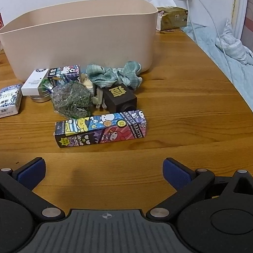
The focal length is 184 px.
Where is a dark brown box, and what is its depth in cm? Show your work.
Location: (120, 97)
Endpoints: (104, 100), (135, 96)
Size in the image = √((135 − 104)² + (100 − 96)²) = 31 px
Real size ≈ 4.3 cm
Depth = focal length × real size ÷ size in the image = 184 × 4.3 ÷ 31 = 25.5 cm
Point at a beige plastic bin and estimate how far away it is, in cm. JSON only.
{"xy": [81, 39], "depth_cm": 26.5}
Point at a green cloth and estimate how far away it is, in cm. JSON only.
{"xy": [115, 75], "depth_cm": 25.9}
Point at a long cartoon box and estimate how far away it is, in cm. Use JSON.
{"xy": [100, 131], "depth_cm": 21.7}
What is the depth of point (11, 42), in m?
0.262
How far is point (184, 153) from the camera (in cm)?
20.5
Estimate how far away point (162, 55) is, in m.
0.385
